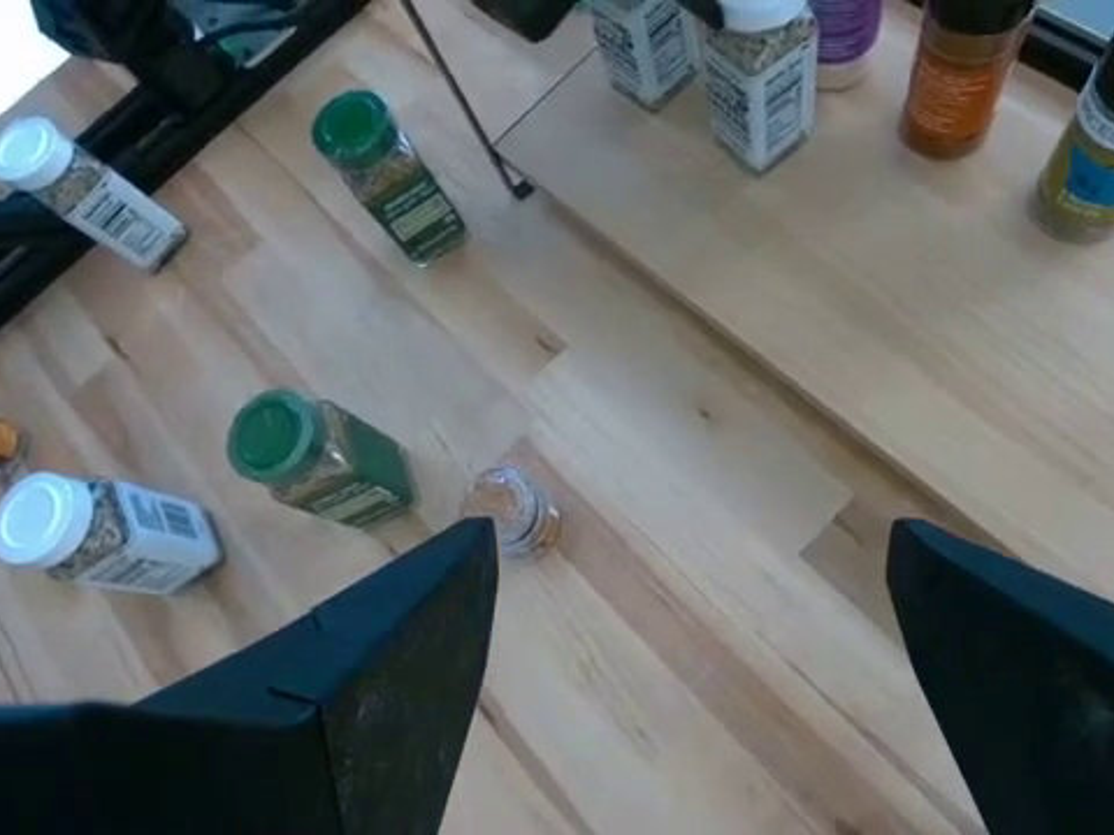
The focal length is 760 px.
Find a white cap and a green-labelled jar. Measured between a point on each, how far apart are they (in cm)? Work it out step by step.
White cap: pixel (42, 513), depth ≈ 35.9 cm
Green-labelled jar: pixel (330, 467), depth ≈ 35.6 cm
Offset across the image ≈ 14.3 cm
Depth offset = 35.9 − 35.6 = 0.3 cm
Straight-line distance = √(offset across the image² + depth offset²) = √(14.3² + 0.3²) = 14.3 cm
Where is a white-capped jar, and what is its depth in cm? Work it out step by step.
Position in the image: (114, 534)
Edge pixels: (99, 588), (115, 480)
Size in the image = √((115 − 99)² + (588 − 480)²) = 109 px
Real size ≈ 5.7 cm
Distance = focal length × real size / size in the image = 760 × 5.7 / 109 = 39.7 cm
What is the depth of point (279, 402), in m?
0.35
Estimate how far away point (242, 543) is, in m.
0.45
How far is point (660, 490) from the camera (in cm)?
41.1
